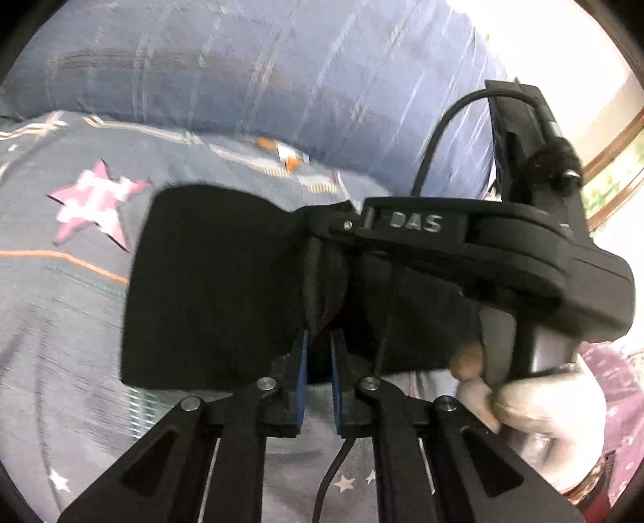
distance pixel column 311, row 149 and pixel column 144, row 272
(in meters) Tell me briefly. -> Pixel column 144, row 272 lies at a distance from pixel column 311, row 149 of about 0.289 m.
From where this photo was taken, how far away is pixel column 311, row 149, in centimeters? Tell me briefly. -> Relative to the camera, pixel column 311, row 149 sits at a depth of 33.2 cm.
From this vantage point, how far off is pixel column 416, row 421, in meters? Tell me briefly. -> The depth of pixel column 416, row 421 is 0.063 m.
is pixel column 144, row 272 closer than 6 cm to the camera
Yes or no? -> No.
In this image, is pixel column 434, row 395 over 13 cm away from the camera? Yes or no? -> Yes.
